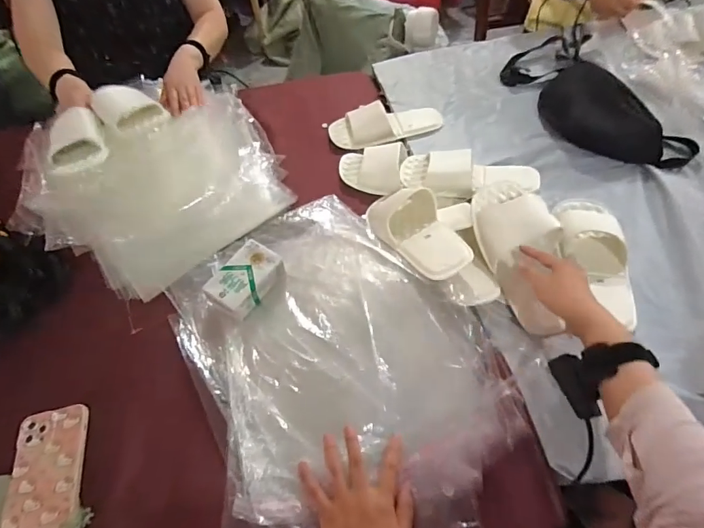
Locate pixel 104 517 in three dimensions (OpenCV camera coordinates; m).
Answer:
(-0.279, 0.286, 0.468)

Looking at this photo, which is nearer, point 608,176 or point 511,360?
point 511,360

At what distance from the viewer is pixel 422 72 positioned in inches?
37.82

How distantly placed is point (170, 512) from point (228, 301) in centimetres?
26.1

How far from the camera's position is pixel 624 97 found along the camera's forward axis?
0.760 m

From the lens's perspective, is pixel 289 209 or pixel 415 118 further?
pixel 415 118

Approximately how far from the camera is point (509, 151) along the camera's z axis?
0.791m

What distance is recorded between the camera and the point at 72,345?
1.941 ft

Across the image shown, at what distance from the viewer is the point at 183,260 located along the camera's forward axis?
0.698 m

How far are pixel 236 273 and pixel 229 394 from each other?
171mm

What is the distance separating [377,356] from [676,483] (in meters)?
0.310

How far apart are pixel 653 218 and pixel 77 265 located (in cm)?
89.4

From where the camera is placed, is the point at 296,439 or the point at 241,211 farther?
the point at 241,211

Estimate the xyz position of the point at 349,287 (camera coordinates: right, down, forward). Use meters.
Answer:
(-0.005, 0.034, 0.604)

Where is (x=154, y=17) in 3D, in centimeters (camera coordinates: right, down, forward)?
(-46.2, -57.4, 100.7)

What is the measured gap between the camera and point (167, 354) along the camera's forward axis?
589 millimetres

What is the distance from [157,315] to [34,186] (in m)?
0.409

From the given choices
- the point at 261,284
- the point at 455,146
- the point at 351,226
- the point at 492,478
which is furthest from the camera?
the point at 455,146

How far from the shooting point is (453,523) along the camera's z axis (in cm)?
44.9

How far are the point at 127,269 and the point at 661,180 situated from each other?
863mm

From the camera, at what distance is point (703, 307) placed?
57.1 centimetres

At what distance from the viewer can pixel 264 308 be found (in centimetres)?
62.5

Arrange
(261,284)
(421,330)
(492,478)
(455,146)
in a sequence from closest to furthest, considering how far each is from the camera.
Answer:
(492,478) < (421,330) < (261,284) < (455,146)
